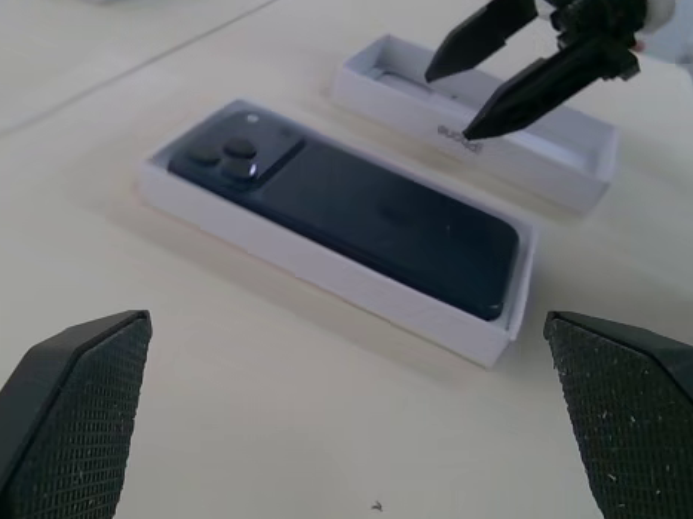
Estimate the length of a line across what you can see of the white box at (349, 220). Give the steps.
Physical size ≈ 16.9 cm
Endpoints: (177, 139), (526, 303)
Apparent size = √((526 - 177)² + (303 - 139)²) = 386 px
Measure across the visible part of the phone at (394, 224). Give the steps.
Physical size ≈ 15.4 cm
Endpoints: (195, 134), (509, 277)
Apparent size = √((509 - 195)² + (277 - 134)²) = 345 px
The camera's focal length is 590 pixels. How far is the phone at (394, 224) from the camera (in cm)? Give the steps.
Depth = focal length · physical size / apparent size = 590 · 15.4 / 345 = 26.3 cm
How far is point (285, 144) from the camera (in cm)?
27.9
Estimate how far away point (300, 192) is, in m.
0.255
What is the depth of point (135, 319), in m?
0.099
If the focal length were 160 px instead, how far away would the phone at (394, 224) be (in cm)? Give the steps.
Depth = focal length · physical size / apparent size = 160 · 15.4 / 345 = 7.1 cm
